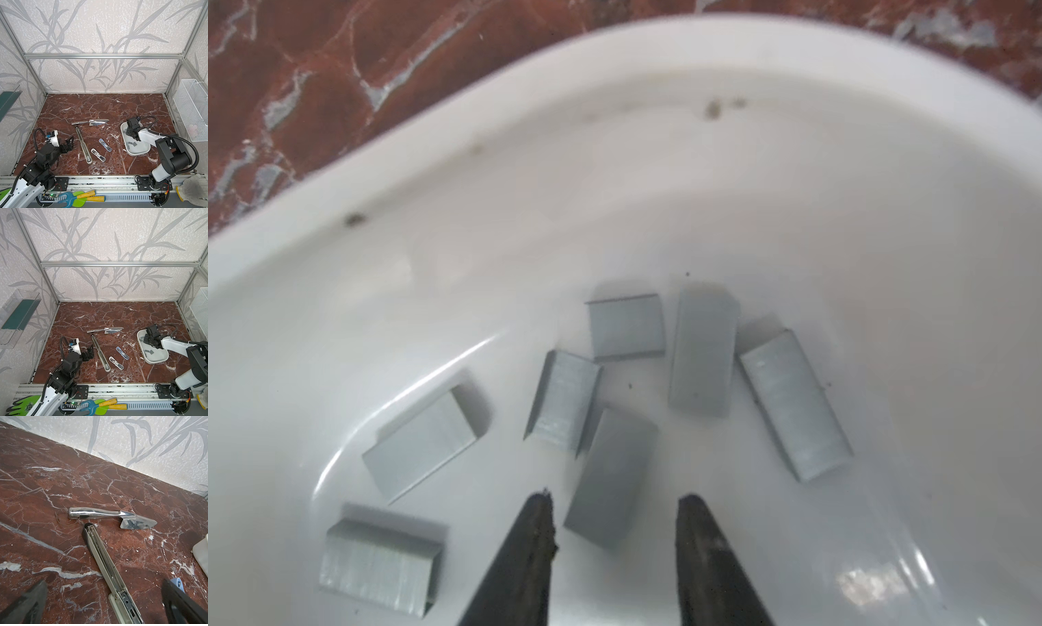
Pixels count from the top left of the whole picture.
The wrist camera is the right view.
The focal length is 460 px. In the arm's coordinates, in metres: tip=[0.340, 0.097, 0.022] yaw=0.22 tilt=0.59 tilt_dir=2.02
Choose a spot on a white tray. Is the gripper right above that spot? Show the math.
White tray: at (608, 50)
Where the gripper would land: (609, 498)
Error right in the image ≈ 0.009 m
Error up in the image ≈ 0.065 m
Image right, in the arm's axes = (cos(yaw), sin(yaw)) = (cos(0.22), sin(0.22)) = (0.976, 0.218)
Image up, in the arm's axes = (-sin(yaw), cos(yaw)) = (-0.218, 0.976)
Move = error right × image right + error up × image up = 0.009 × (0.976, 0.218) + 0.065 × (-0.218, 0.976) = (-0.005, 0.065) m
Goal = tip + move = (0.340, 0.097) + (-0.005, 0.065) = (0.335, 0.162) m
Distance to move = √((-0.005)² + 0.065²) = 0.065 m
Lined up (within 0.02 m)? 0.065 ≥ 0.02, so no
